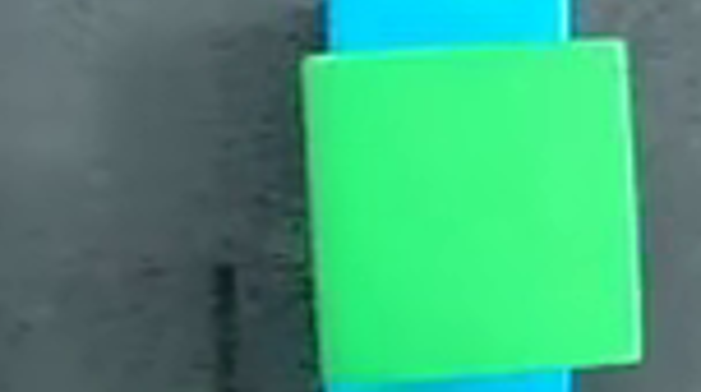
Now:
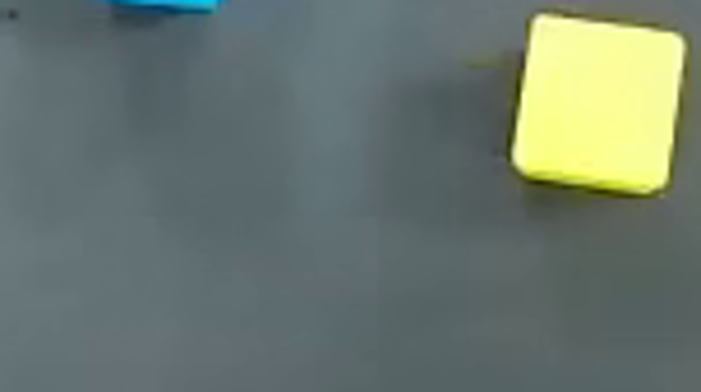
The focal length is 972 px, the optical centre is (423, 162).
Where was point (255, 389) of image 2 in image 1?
out of view
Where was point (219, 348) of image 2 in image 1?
out of view
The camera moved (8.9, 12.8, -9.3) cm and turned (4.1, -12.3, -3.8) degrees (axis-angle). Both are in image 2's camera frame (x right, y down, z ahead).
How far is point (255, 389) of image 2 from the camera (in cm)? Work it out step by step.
Match in image 1: out of view, so can't triangulate
Depth by eye ~ 22.0 cm
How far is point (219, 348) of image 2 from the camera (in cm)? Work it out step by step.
Match in image 1: out of view, so can't triangulate
Depth by eye ~ 22.2 cm
